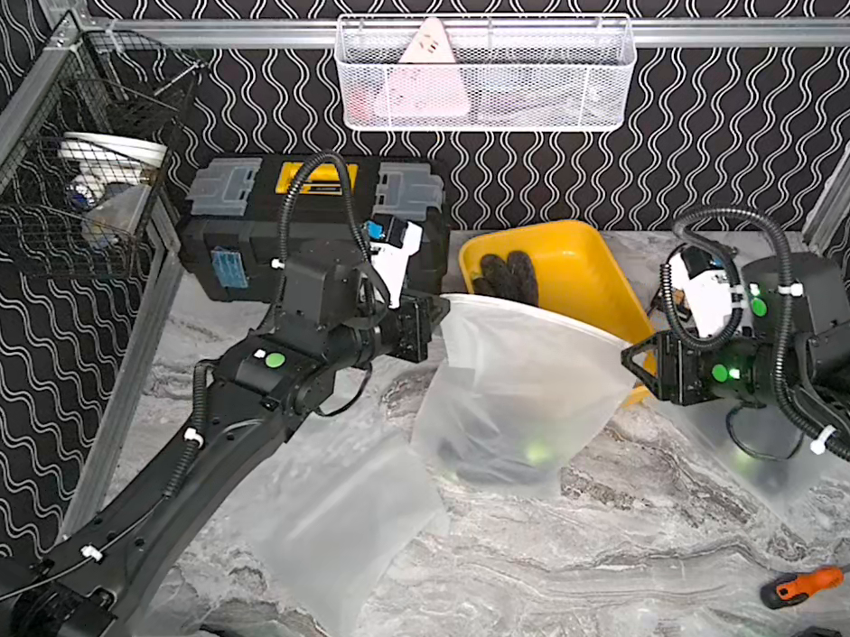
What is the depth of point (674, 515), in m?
0.91
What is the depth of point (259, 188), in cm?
104.7
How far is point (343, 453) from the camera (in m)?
0.96
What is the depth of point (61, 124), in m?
0.95
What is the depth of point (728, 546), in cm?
87.9
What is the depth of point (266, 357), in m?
0.56
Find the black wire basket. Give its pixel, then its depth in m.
(81, 174), 0.882 m
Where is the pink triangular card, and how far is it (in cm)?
(425, 82), 88.0 cm
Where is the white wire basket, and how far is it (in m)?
(405, 71), 0.917 m
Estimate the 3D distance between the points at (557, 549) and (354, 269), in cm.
50.1
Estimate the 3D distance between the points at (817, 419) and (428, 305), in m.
0.36
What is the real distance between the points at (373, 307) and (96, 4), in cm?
64.7
